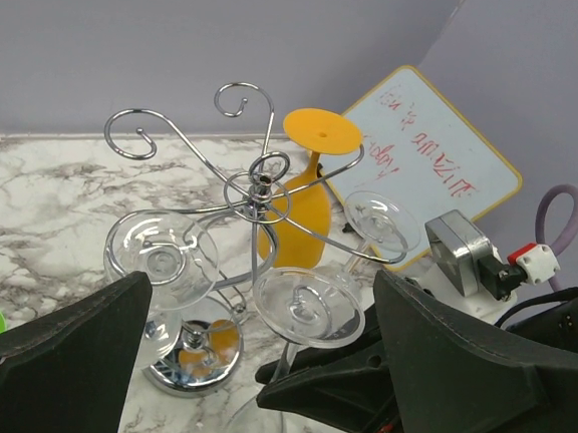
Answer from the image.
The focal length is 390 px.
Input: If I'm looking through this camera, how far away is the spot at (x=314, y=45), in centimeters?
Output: 77.3
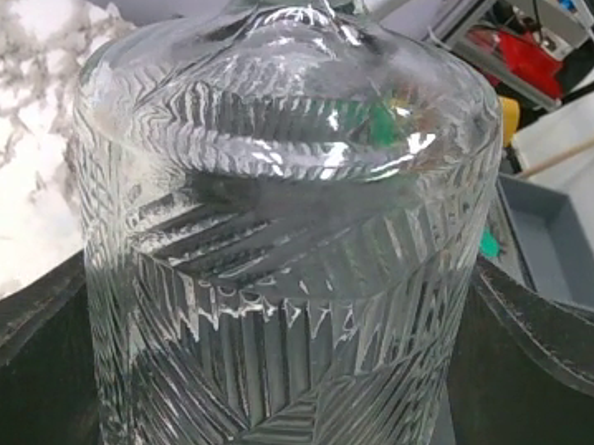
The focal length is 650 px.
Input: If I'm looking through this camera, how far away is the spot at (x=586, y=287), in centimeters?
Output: 255.6
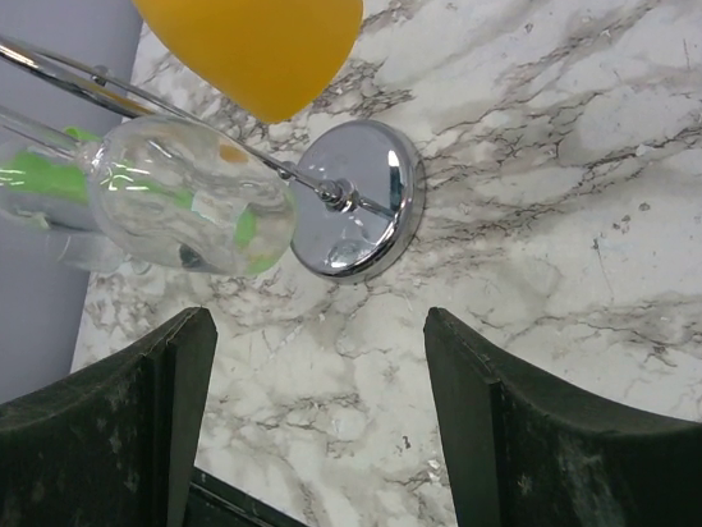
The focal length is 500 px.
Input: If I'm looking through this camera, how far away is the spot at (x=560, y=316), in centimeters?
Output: 33.1
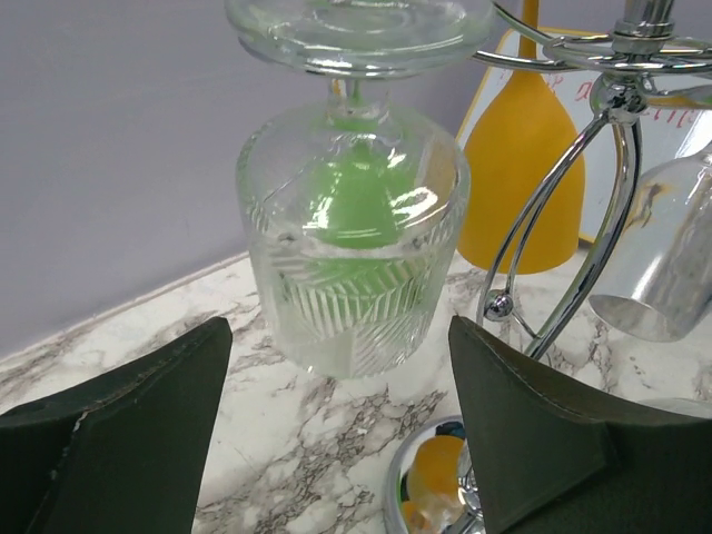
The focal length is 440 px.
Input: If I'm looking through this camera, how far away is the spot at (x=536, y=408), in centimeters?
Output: 7.8
